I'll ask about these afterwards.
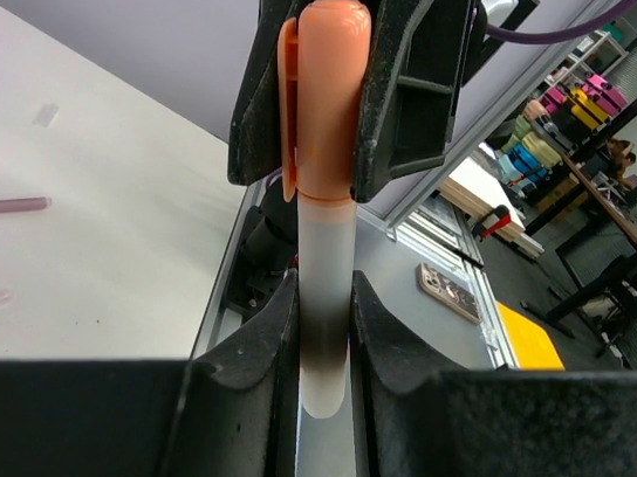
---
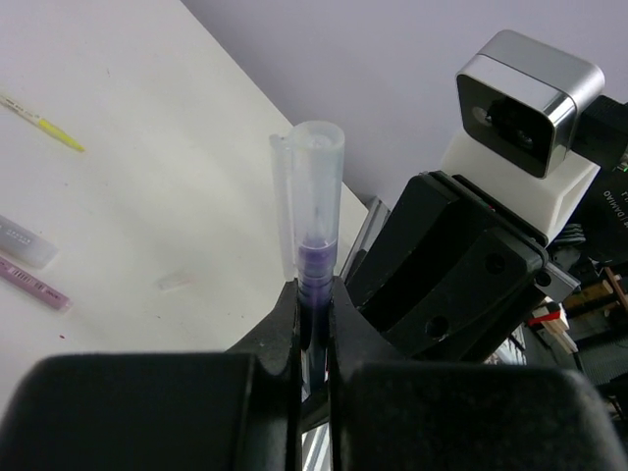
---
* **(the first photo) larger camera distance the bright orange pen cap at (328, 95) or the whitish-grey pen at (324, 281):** The whitish-grey pen
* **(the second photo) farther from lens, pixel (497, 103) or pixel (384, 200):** Pixel (384, 200)
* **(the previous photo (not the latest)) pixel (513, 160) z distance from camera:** 4.38 m
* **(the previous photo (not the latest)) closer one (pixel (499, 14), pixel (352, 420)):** Pixel (499, 14)
